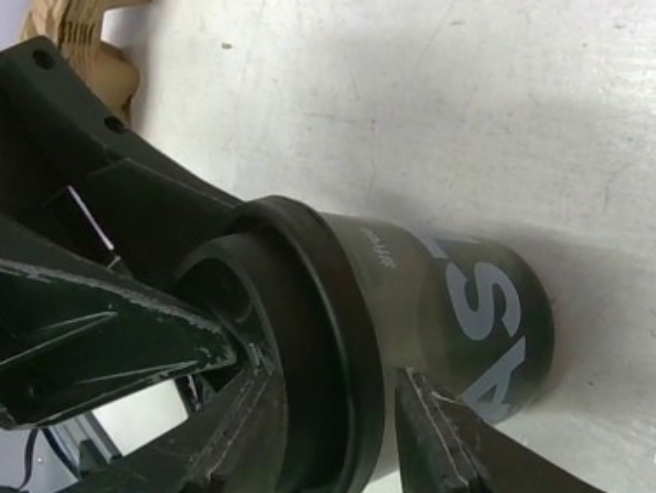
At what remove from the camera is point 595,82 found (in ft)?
0.688

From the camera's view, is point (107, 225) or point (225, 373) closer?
point (225, 373)

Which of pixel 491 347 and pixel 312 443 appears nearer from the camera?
pixel 312 443

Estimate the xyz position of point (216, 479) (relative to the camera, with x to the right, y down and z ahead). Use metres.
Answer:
(-0.014, 0.029, 0.084)

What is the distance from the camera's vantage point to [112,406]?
0.614 meters

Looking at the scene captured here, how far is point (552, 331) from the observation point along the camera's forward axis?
0.221 meters

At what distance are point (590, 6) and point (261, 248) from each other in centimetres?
12.7

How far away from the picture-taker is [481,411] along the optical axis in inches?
7.97

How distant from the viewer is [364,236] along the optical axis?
7.25 inches

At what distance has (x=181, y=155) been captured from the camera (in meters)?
0.463

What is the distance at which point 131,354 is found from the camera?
0.198m

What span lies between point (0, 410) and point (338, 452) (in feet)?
0.354

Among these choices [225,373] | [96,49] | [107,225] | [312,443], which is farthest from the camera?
[96,49]

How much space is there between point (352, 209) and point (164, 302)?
141 mm

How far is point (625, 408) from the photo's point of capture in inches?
8.02

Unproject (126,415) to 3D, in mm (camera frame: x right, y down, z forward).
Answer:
(-173, 145, 583)

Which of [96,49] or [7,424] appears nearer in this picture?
[7,424]

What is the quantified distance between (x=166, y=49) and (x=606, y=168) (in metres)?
0.352

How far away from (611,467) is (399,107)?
0.520 ft

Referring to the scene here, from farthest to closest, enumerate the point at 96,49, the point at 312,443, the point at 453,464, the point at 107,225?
the point at 96,49 → the point at 107,225 → the point at 312,443 → the point at 453,464

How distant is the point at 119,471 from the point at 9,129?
180 mm

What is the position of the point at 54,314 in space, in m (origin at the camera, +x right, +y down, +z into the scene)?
(-0.079, 0.020, 0.198)

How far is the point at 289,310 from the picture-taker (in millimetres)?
165
